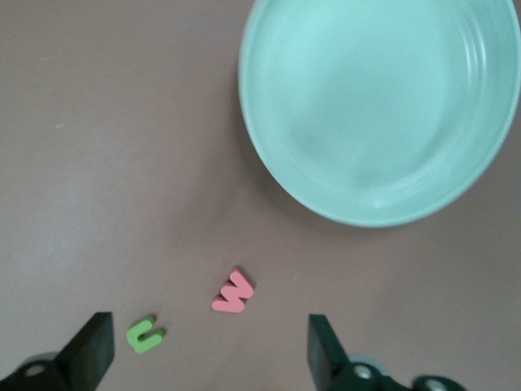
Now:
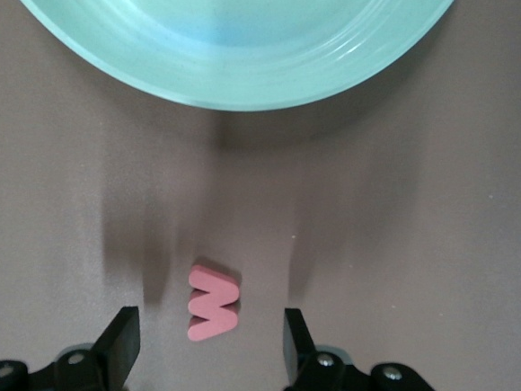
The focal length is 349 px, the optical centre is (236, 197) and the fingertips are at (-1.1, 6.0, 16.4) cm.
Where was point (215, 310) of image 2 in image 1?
[234, 298]
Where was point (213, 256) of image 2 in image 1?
[248, 268]
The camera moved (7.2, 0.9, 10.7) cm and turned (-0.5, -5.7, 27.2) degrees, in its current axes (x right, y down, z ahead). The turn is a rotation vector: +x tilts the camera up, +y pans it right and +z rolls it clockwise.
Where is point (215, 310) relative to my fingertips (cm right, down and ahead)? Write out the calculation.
In image 1: (234, 298)
Lens distortion: small
Without the rotation = (234, 298) rotated by (0.5, 5.7, -27.2) degrees = (314, 277)
Disparity in x = 314 - 215 = 99 px
Pixels from centre = 314 - 236 = 78 px
Depth = (focal length × move right - pixels from centre × move ahead) / disparity = (349 × 7.2 - 78 × 10.7) / 99 = (2512.8 - 834.6) / 99 = 1678.2 / 99 = 17.0 cm
Right of the camera = (x - centre x) × depth / focal length = (215 - 236) × 17.0 / 349 = -1.0 cm
Down from the camera = (y - centre y) × depth / focal length = (310 - 197) × 17.0 / 349 = 5.5 cm
Offset = (right, down, depth) - fingertips = (-1.0, 5.5, 17.0) - (-1.1, 6.0, 16.4) = (0.1, -0.5, 0.6) cm
Between the fingers? maybe
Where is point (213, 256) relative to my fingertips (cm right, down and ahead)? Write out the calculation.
In image 1: (248, 268)
Lens distortion: small
Without the rotation = (248, 268) rotated by (0.5, 5.7, -27.2) degrees = (313, 244)
Disparity in x = 313 - 213 = 100 px
Pixels from centre = 313 - 236 = 77 px
Depth = (focal length × move right - pixels from centre × move ahead) / disparity = (349 × 7.2 - 77 × 10.7) / 100 = (2512.8 - 823.9) / 100 = 1688.9 / 100 = 16.9 cm
Right of the camera = (x - centre x) × depth / focal length = (213 - 236) × 16.9 / 349 = -1.1 cm
Down from the camera = (y - centre y) × depth / focal length = (256 - 197) × 16.9 / 349 = 2.9 cm
Offset = (right, down, depth) - fingertips = (-1.1, 2.9, 16.9) - (-1.1, 6.0, 16.4) = (0.0, -3.1, 0.5) cm
Between the fingers? no
